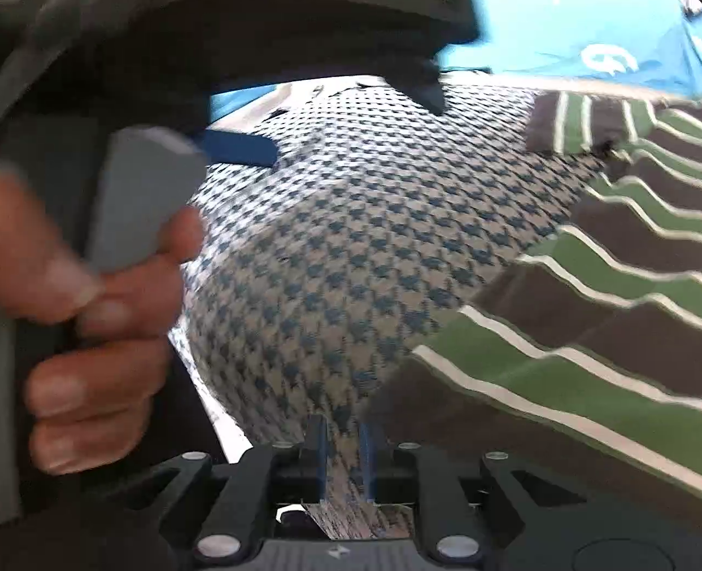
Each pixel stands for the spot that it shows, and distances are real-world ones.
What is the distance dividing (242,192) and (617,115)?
414 mm

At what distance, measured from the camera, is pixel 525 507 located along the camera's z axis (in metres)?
0.061

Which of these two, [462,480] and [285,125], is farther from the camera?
[285,125]

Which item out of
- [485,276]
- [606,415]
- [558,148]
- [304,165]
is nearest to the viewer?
[606,415]

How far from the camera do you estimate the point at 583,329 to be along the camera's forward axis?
16.3 centimetres

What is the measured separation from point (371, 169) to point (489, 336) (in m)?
0.242

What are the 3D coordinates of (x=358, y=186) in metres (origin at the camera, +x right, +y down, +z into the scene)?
(0.007, -0.086, 0.348)

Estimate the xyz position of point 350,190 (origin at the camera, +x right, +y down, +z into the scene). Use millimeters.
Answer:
(0, -82, 346)

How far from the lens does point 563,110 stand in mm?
368

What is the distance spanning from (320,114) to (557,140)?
364 mm

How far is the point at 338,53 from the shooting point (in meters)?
0.094

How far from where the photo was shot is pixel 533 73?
1.561ft

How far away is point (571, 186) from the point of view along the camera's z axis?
0.268 m

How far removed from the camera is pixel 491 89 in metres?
0.485

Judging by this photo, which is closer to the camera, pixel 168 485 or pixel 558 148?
pixel 168 485

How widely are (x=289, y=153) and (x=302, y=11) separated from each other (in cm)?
41.9

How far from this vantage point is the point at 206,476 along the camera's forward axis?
0.078 meters

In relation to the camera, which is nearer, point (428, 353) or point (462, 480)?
point (462, 480)

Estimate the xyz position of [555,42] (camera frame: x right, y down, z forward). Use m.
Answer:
(0.277, -0.338, 0.431)

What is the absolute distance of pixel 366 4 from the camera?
7.1cm

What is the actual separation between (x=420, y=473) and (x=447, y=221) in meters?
0.216

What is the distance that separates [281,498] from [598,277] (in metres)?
0.181

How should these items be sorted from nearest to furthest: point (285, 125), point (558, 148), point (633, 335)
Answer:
point (633, 335) < point (558, 148) < point (285, 125)
